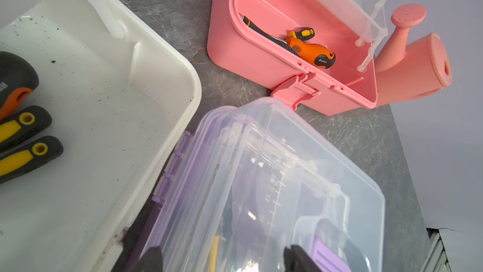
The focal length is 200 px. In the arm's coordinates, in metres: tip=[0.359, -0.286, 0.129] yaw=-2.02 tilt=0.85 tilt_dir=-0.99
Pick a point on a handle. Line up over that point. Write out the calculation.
Handle: pixel (12, 163)
Going straight down, the gripper lands at: (161, 227)
Error right in the image: about -0.107 m
Error up in the image: about 0.047 m
Image right, in the arm's axes = (cos(yaw), sin(yaw)) = (cos(-2.02), sin(-2.02)) = (-0.434, -0.901)
Image up, in the arm's axes = (-sin(yaw), cos(yaw)) = (0.901, -0.434)
Move = error right * image right + error up * image up = -0.107 * (-0.434, -0.901) + 0.047 * (0.901, -0.434) = (0.089, 0.076) m
Target = tip + move = (0.359, -0.286) + (0.089, 0.076) = (0.448, -0.210) m
Distance to move = sqrt(0.089^2 + 0.076^2) = 0.117 m
Lined up before moving (within 0.02 m)? 0.117 >= 0.02, so no
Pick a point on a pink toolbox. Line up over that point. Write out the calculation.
Pink toolbox: pixel (287, 1)
Going straight down, the gripper lands at: (161, 227)
Error right in the image: about 0.168 m
Error up in the image: about 0.303 m
Image right, in the arm's axes = (cos(yaw), sin(yaw)) = (cos(-2.02), sin(-2.02)) = (-0.434, -0.901)
Image up, in the arm's axes = (-sin(yaw), cos(yaw)) = (0.901, -0.434)
Move = error right * image right + error up * image up = 0.168 * (-0.434, -0.901) + 0.303 * (0.901, -0.434) = (0.200, -0.283) m
Target = tip + move = (0.359, -0.286) + (0.200, -0.283) = (0.559, -0.569) m
Distance to move = sqrt(0.200^2 + (-0.283)^2) = 0.347 m
Lined up before moving (within 0.02 m)? 0.347 >= 0.02, so no
